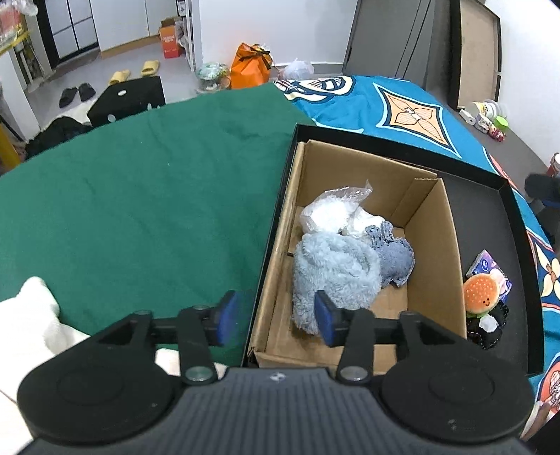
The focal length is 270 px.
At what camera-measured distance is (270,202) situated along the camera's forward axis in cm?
33.2

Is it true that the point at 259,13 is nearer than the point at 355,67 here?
Yes

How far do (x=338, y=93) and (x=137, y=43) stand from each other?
227.5 centimetres

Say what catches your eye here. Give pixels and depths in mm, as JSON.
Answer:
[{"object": "cardboard box", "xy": [435, 252], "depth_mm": 223}, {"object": "blue patterned cloth", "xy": [405, 110], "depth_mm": 488}, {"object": "green cloth", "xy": [138, 195], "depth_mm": 325}, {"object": "tissue pack", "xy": [488, 266], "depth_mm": 270}, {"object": "orange bag", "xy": [250, 65], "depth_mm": 1100}, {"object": "black tray", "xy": [493, 223], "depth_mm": 336}]

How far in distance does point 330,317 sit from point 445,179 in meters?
0.399

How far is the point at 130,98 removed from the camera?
2.728 ft

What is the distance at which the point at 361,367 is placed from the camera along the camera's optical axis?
0.198 feet

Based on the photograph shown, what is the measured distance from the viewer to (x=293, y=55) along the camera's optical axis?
130.9 cm

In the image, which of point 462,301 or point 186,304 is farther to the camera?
point 186,304

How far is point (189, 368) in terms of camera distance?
6.0cm

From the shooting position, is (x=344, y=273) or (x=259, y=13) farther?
(x=259, y=13)

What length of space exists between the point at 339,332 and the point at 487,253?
1.070ft

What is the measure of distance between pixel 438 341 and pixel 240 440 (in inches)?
2.85

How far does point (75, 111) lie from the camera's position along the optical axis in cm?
112.4

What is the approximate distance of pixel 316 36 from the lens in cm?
124.3

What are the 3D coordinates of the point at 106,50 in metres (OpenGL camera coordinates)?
(-1.557, 1.616, -1.587)

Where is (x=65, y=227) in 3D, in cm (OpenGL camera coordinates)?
(-30.7, 0.2, -28.6)

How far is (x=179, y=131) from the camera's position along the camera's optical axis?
397 mm
